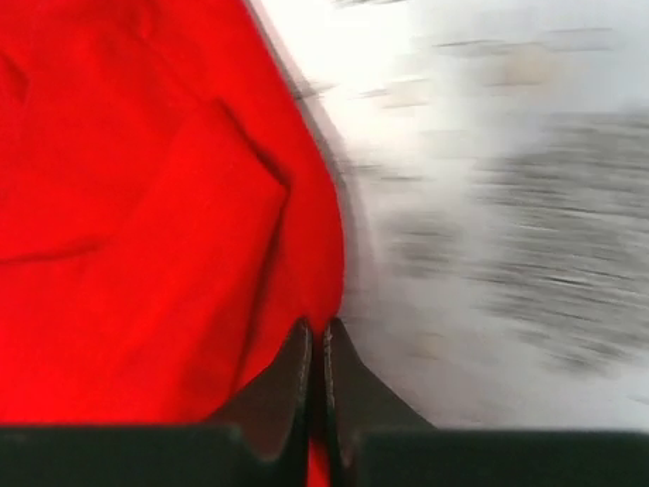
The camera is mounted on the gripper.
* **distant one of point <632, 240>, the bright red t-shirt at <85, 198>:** The bright red t-shirt at <85, 198>.
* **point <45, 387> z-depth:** 19.2 cm.
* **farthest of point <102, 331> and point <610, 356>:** Point <102, 331>.
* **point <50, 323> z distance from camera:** 18.7 cm.
